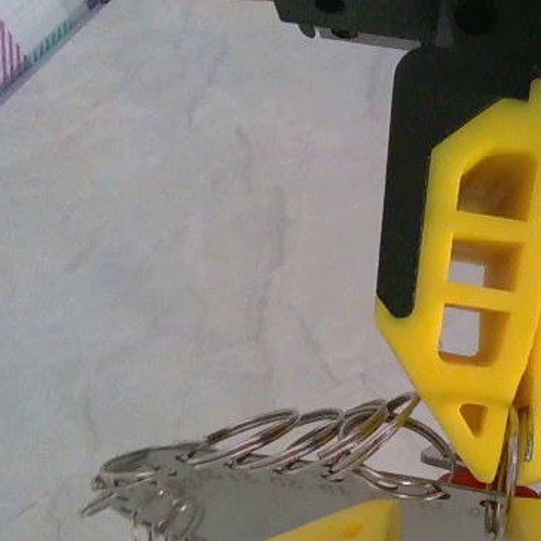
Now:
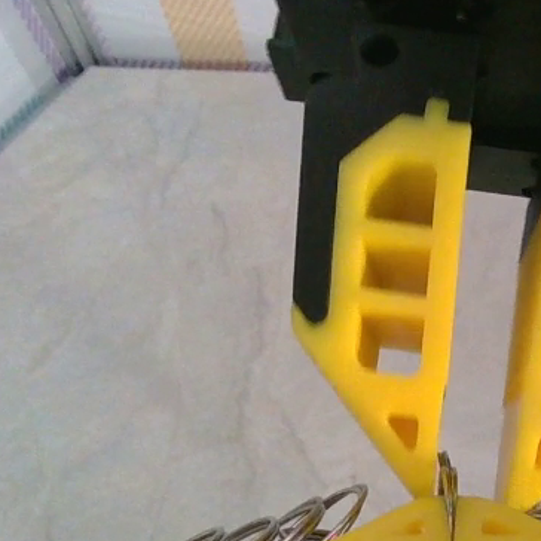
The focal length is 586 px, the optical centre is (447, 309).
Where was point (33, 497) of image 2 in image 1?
[72, 381]
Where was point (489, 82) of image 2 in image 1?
moved
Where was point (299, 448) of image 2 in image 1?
[314, 348]
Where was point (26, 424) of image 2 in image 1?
[64, 319]
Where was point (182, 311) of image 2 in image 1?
[207, 224]
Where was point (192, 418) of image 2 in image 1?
[216, 319]
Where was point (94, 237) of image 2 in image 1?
[124, 154]
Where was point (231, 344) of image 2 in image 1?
[252, 255]
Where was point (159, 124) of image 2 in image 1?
[186, 50]
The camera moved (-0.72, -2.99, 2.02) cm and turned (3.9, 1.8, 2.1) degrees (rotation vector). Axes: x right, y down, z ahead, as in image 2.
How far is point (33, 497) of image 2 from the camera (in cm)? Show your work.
Match in image 1: (72, 381)
Lens distortion: too large to triangulate
Depth by eye ≈ 34.1 cm
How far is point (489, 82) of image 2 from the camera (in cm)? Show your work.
Match in image 1: it moved, so can't triangulate
Depth by eye ≈ 11.0 cm
